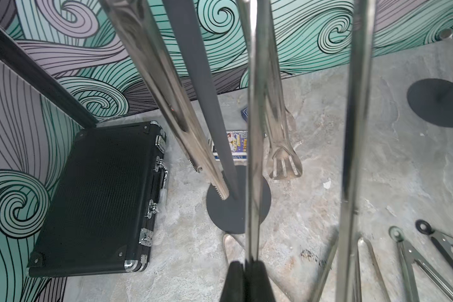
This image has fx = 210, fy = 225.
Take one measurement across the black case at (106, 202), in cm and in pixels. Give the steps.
Real size ≈ 23.1 cm
Opposite edges: (56, 190), (156, 214)
Apparent size = √((156 − 56)² + (214 − 190)²) = 103 px
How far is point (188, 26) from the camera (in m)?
0.146
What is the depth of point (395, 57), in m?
0.601
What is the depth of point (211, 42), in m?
0.524
